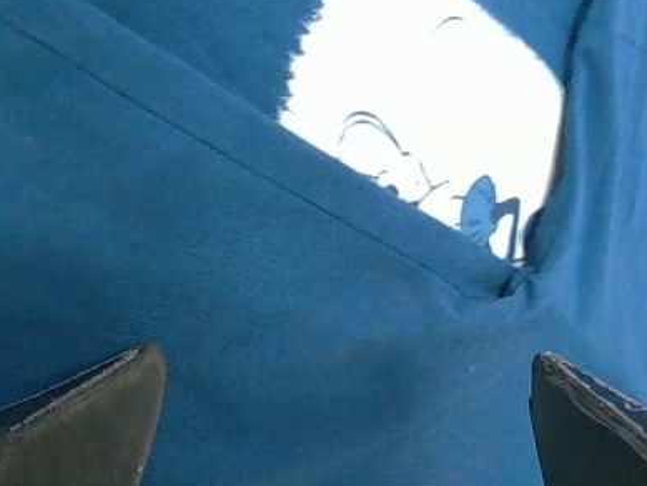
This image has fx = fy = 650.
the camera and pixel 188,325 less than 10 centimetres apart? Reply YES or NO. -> NO
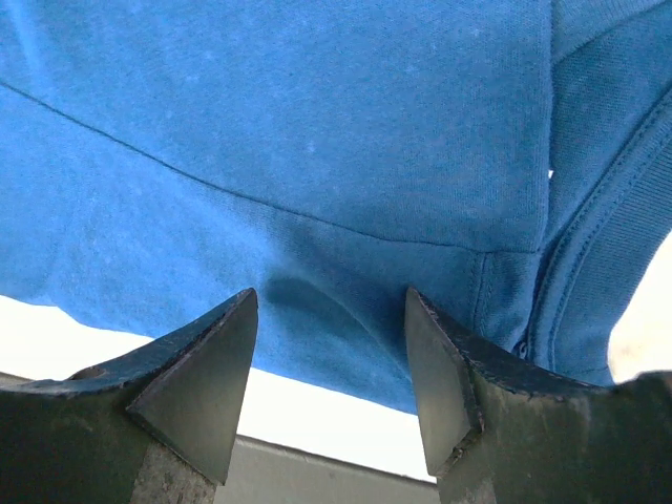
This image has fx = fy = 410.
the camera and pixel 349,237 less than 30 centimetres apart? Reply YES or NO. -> YES
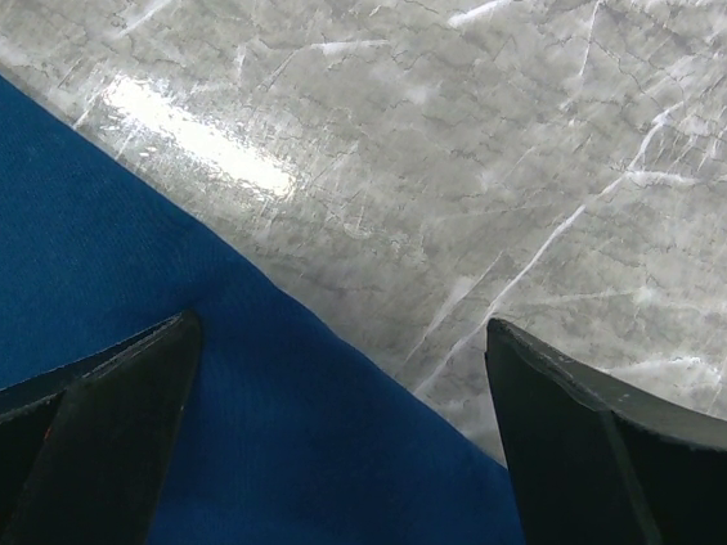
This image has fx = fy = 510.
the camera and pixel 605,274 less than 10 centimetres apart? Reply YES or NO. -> NO
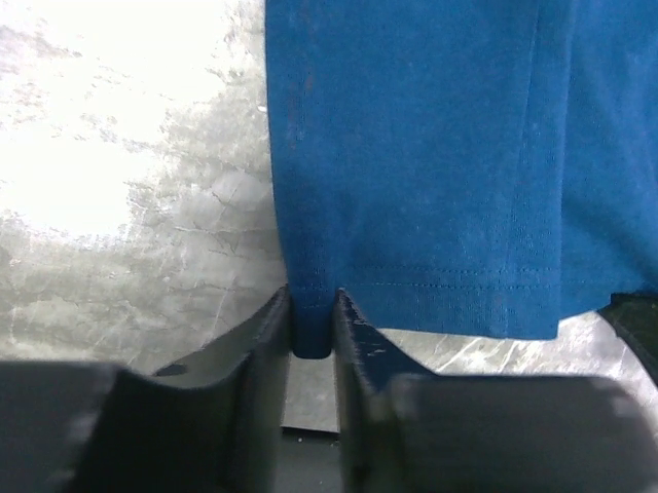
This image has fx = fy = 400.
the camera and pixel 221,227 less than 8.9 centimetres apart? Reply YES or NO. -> NO
